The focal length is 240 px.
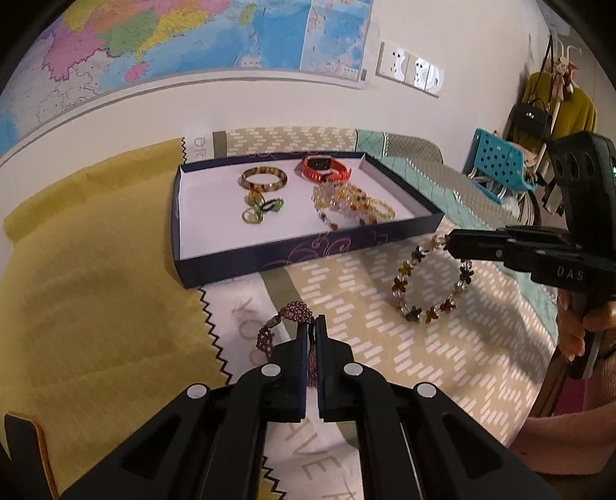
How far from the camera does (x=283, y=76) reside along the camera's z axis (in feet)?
1.016

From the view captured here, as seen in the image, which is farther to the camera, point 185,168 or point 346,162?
point 346,162

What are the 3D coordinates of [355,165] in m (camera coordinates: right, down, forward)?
(0.080, -0.171, 0.372)

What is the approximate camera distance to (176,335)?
143mm

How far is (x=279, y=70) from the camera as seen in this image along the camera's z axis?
0.299 metres

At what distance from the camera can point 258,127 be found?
361 millimetres

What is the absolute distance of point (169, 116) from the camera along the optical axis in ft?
0.889

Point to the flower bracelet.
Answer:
(431,287)

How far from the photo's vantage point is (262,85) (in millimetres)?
308

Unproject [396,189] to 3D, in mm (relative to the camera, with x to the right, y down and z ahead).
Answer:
(131, -114, 321)

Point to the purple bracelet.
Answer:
(298, 311)

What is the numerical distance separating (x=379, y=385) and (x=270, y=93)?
1.420 feet

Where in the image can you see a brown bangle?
(265, 178)

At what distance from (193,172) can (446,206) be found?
39.1 cm

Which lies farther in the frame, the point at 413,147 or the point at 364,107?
the point at 413,147

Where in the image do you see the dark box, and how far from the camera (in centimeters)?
(270, 262), 19.0 centimeters

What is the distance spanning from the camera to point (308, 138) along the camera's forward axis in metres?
0.398

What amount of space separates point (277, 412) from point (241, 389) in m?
0.014

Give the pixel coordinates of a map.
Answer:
[193,39]

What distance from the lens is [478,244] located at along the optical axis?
0.132 m

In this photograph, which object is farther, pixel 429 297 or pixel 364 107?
pixel 364 107

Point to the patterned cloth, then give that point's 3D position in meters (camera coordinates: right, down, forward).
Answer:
(366, 327), at (0.044, 0.047, 0.171)

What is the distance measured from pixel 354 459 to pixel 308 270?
0.150 m
